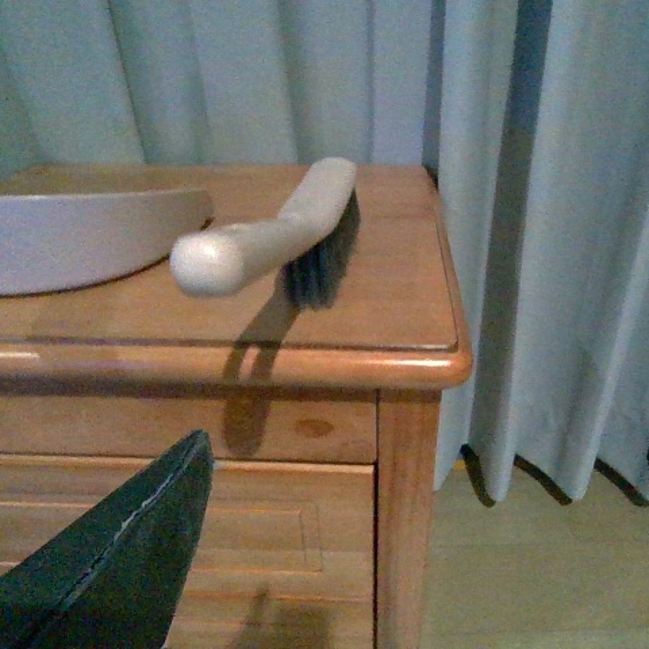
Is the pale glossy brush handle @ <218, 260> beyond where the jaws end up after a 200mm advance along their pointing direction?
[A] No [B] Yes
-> [A]
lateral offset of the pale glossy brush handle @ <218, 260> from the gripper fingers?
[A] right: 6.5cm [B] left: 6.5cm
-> [B]
